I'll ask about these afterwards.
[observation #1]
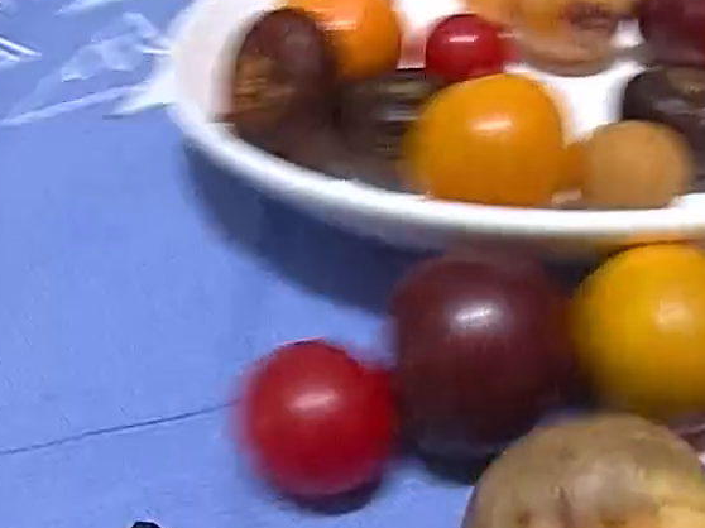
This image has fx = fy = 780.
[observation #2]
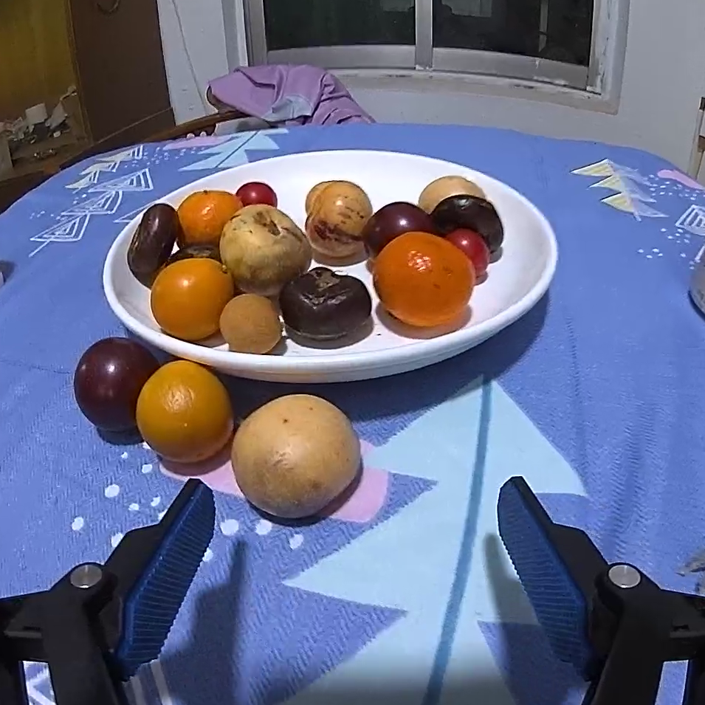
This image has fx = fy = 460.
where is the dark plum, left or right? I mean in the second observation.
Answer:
left
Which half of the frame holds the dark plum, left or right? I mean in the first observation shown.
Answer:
right
